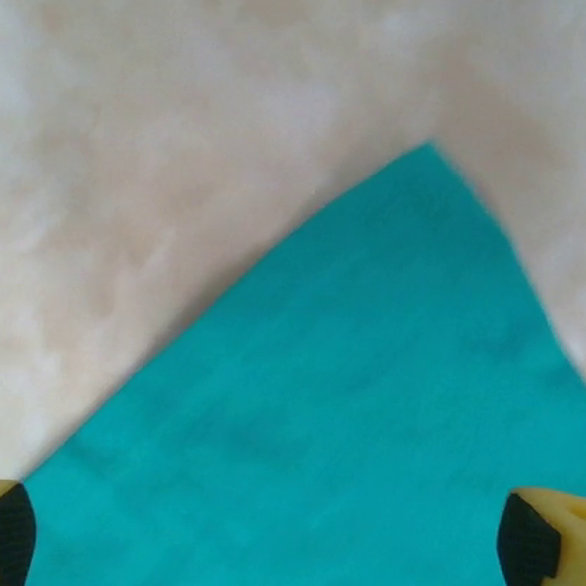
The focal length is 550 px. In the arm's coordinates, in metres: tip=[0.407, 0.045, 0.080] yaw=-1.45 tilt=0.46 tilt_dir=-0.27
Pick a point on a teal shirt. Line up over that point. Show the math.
Teal shirt: at (353, 434)
Going straight down, the gripper lands at: (221, 423)
Gap right in the picture ≈ 0.039 m
Gap up in the picture ≈ -0.005 m
Picture right, in the arm's axes = (cos(yaw), sin(yaw)) = (cos(-1.45), sin(-1.45)) = (0.121, -0.993)
Picture up, in the arm's axes = (-sin(yaw), cos(yaw)) = (0.993, 0.121)
Move = gap right · picture right + gap up · picture up = 0.039 · (0.121, -0.993) + (-0.005) · (0.993, 0.121) = (0.000, -0.039) m
Target = tip + move = (0.407, 0.045) + (0.000, -0.039) = (0.407, 0.006) m
Distance to move = √(0.000² + (-0.039)²) = 0.039 m
Lined up before the move (within 0.02 m)? 0.039 ≥ 0.02, so no
